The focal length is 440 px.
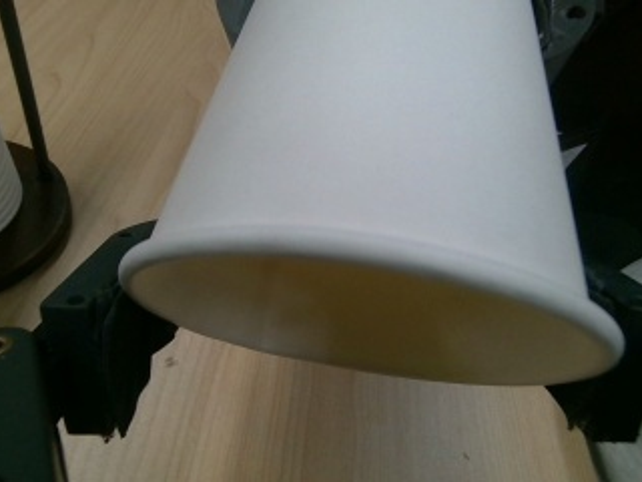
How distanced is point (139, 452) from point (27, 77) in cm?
17.0

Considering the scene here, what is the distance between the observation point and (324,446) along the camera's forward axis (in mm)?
187

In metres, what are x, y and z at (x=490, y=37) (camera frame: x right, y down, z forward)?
(0.026, -0.032, 0.070)

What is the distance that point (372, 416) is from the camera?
201 millimetres

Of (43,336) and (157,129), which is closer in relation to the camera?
(43,336)

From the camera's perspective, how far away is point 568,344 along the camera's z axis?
6.8 cm

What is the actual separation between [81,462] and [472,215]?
17.6 centimetres

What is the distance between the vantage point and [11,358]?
60 mm

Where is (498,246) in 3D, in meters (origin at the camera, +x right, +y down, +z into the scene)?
(0.021, 0.001, 0.053)

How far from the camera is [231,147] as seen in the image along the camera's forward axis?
0.062 m

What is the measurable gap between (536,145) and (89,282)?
75 millimetres

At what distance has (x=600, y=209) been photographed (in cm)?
34.9

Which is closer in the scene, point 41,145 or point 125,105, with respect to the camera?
point 41,145

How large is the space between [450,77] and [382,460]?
0.174 m

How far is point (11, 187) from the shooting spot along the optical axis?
0.201m

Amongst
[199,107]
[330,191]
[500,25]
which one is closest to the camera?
[330,191]

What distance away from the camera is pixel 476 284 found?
5.0 cm

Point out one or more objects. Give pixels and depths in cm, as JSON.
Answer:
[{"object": "cup", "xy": [382, 199], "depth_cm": 5.2}]
